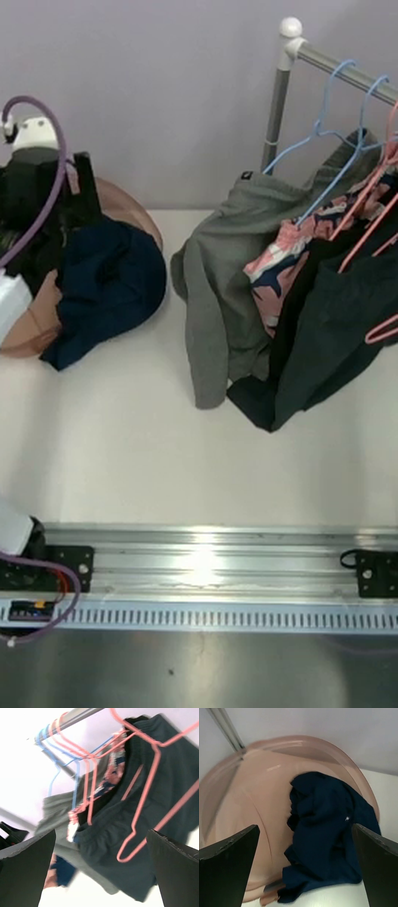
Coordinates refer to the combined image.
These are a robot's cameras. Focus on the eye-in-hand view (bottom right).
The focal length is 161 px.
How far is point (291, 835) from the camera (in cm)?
44.5
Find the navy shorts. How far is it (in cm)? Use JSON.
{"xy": [326, 832], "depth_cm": 32.5}
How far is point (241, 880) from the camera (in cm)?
11.0
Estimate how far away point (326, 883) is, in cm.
29.9
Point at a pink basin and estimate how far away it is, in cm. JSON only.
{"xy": [222, 804], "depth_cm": 45.1}
